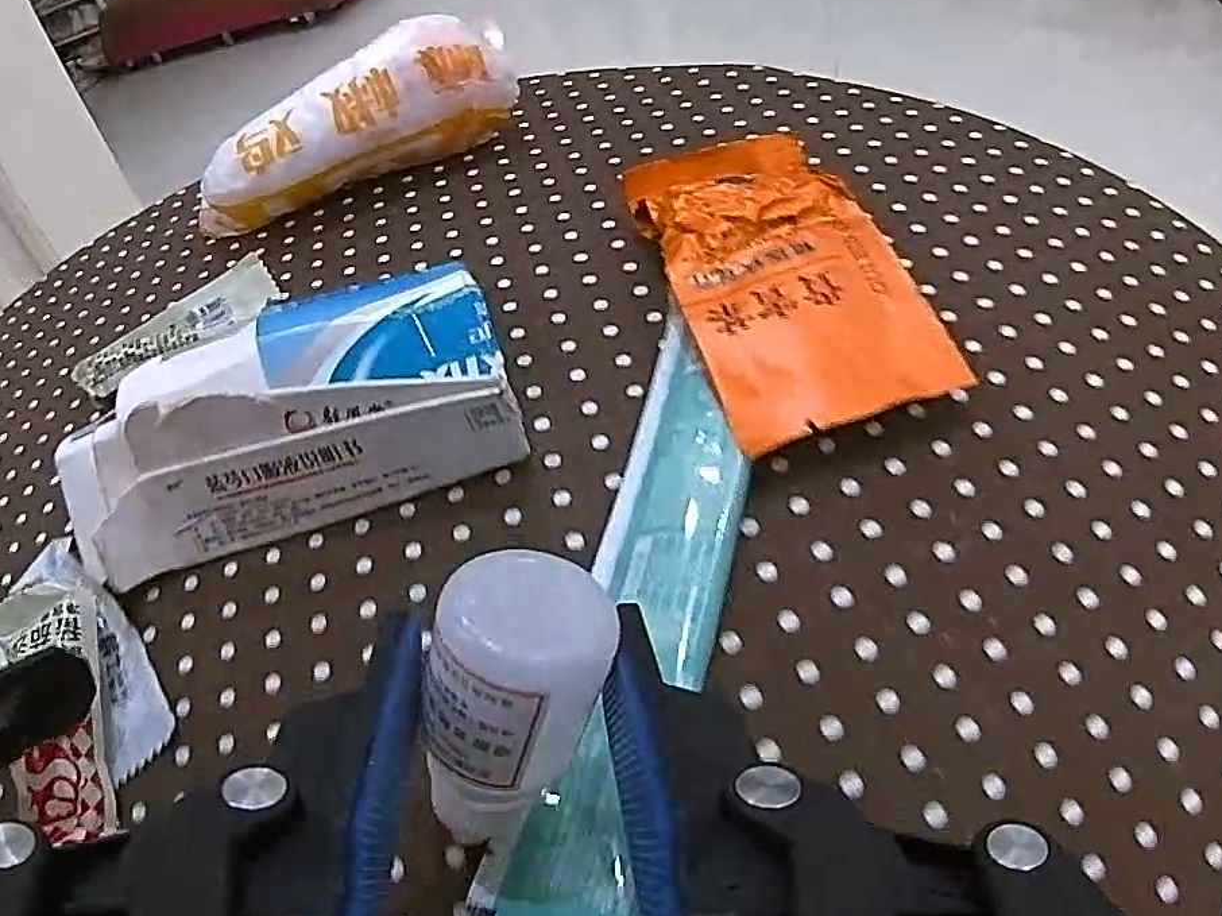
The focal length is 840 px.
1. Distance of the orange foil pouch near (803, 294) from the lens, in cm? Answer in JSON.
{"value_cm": 18.1}
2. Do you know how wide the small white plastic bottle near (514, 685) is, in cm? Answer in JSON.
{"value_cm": 2.2}
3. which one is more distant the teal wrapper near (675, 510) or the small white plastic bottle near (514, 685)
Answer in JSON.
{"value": "teal wrapper"}
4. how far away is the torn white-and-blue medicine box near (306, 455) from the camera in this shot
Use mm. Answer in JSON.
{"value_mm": 180}
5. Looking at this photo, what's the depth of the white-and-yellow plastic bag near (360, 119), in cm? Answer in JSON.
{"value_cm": 26.2}
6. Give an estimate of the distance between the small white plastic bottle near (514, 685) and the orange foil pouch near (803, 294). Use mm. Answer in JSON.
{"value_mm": 124}
